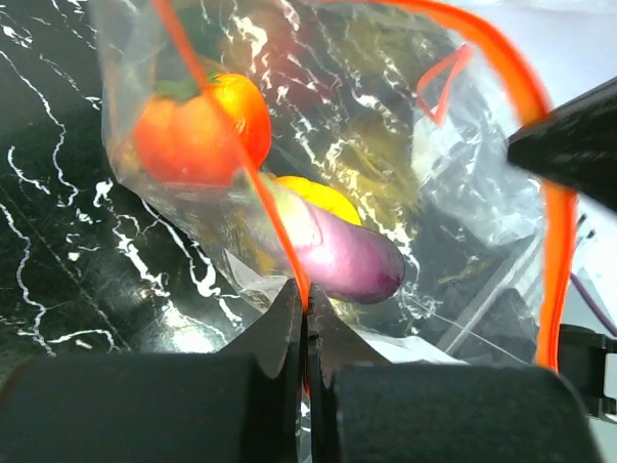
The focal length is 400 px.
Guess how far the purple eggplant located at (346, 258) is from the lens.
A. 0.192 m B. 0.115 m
A

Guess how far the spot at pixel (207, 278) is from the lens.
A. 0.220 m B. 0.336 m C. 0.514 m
B

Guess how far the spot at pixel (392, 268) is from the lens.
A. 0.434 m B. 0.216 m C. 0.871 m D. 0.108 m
B

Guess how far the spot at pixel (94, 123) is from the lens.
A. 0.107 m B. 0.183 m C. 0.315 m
C

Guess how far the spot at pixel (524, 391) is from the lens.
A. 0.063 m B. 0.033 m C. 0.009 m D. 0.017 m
B

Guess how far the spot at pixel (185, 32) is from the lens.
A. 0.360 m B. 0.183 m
A

